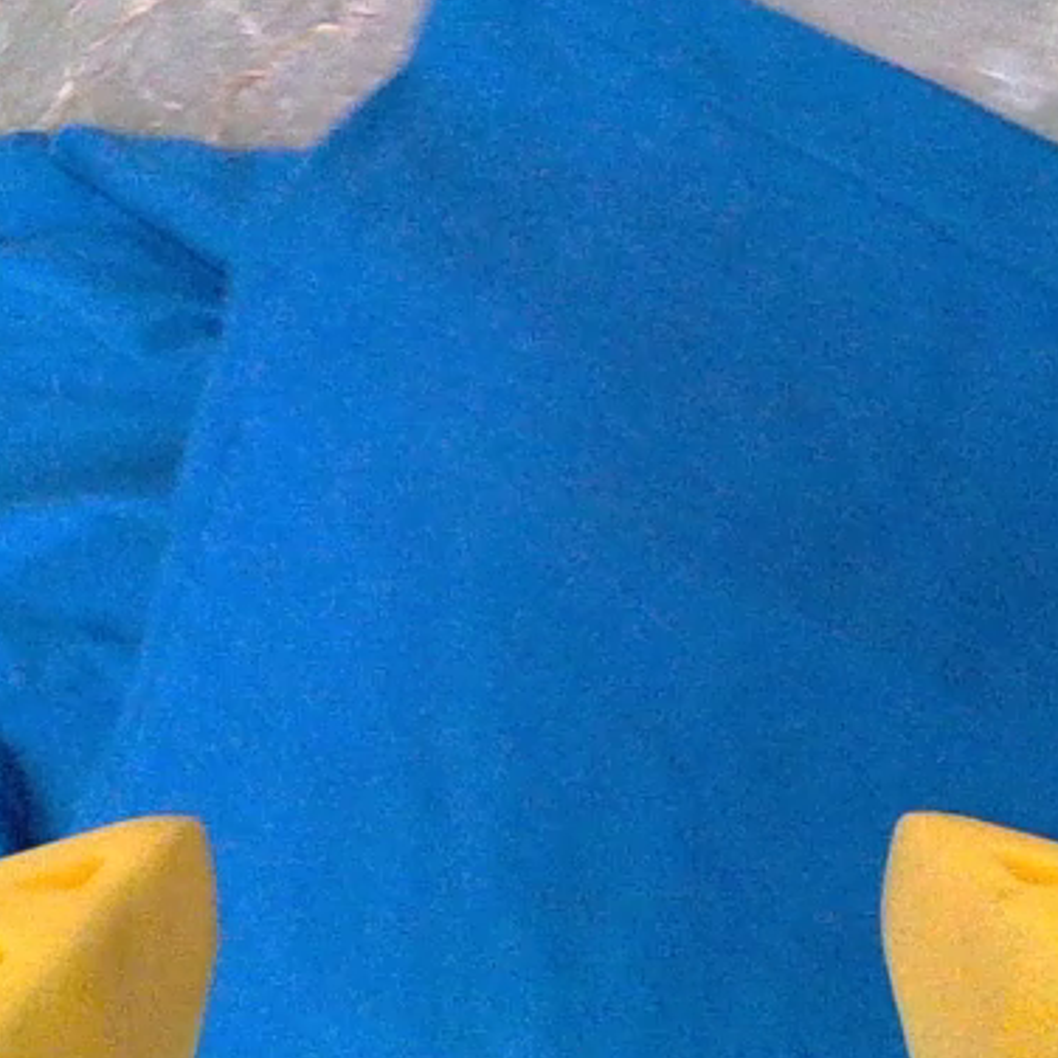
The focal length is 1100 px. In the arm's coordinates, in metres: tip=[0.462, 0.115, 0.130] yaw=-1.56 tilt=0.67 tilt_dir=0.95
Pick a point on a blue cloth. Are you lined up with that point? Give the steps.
Blue cloth: pixel (603, 482)
Spot straight below the gripper: (889, 625)
Offset right in the image ≈ -0.051 m
Offset up in the image ≈ 0.022 m
Image right, in the arm's axes = (cos(yaw), sin(yaw)) = (cos(-1.56), sin(-1.56)) = (0.011, -1.000)
Image up, in the arm's axes = (-sin(yaw), cos(yaw)) = (1.000, 0.011)
Move = offset right * image right + offset up * image up = -0.051 * (0.011, -1.000) + 0.022 * (1.000, 0.011) = (0.021, 0.051) m
New position = tip + move = (0.462, 0.115) + (0.021, 0.051) = (0.483, 0.166) m
Distance to move = sqrt(0.021^2 + 0.051^2) = 0.055 m
Lined up (within 0.02 m)? 0.055 >= 0.02, so no
